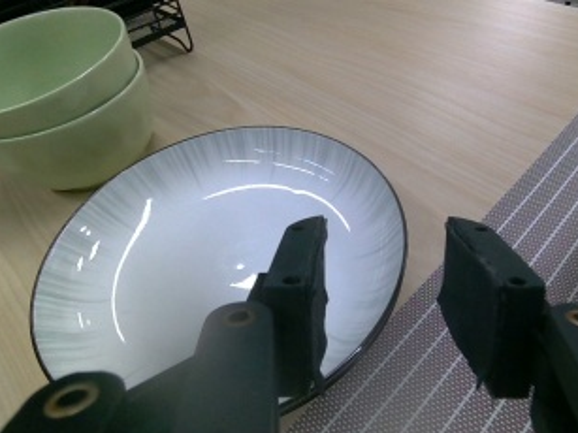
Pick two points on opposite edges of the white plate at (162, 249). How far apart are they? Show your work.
Real size ≈ 17.7 cm
Opposite edges: (44, 261), (405, 251)
Size in the image = sqrt((405 - 44)^2 + (261 - 251)^2) = 361 px
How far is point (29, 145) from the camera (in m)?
0.230
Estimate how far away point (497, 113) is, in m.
0.318
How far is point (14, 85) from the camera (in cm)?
29.1
